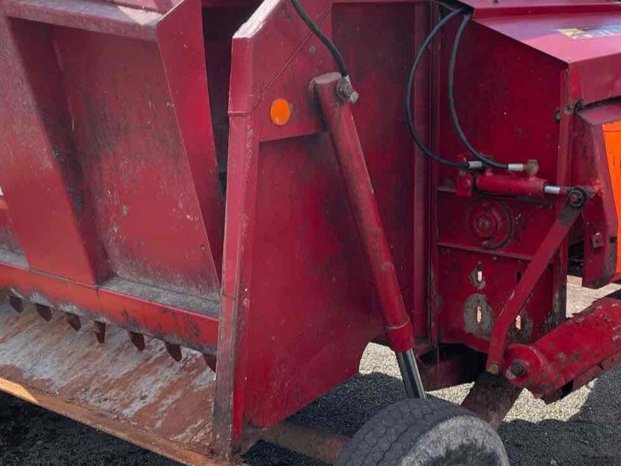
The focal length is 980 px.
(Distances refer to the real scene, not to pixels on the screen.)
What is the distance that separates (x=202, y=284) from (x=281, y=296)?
363mm

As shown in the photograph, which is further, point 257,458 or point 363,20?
point 257,458

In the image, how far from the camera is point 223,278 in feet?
8.04

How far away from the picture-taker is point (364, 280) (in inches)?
114

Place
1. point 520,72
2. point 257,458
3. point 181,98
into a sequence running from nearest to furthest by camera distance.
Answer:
point 181,98
point 520,72
point 257,458

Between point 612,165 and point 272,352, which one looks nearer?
point 272,352

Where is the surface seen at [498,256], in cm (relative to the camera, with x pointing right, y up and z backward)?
(61, -8, -320)

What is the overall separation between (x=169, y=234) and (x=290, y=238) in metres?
0.47

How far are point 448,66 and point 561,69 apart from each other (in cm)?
35

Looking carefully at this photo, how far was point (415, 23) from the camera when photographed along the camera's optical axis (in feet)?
10.0

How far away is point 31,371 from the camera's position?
10.6ft

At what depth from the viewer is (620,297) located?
423 centimetres

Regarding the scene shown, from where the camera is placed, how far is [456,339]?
10.9 ft

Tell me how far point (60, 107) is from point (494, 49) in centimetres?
135

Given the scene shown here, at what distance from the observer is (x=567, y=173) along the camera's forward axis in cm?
304

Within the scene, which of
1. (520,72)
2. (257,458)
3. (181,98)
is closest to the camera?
(181,98)

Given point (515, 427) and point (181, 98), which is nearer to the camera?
point (181, 98)

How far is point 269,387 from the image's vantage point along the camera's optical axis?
104 inches

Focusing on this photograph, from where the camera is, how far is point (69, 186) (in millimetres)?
2989

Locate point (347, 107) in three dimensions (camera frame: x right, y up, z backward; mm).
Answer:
(98, 329, -2574)

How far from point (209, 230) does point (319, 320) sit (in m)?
0.40

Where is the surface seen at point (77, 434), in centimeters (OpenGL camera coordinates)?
(-95, -82, -403)

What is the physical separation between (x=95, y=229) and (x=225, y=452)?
92cm
